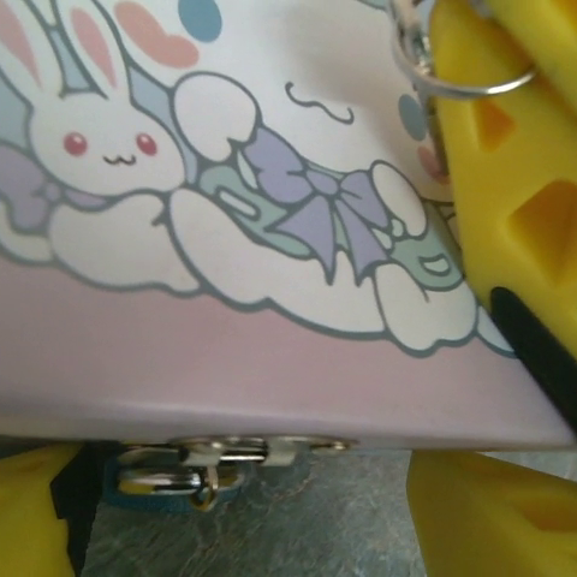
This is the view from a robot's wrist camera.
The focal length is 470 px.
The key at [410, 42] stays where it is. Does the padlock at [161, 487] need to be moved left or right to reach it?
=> right
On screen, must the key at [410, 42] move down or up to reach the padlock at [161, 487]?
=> down
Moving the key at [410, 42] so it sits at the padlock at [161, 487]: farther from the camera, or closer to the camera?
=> farther
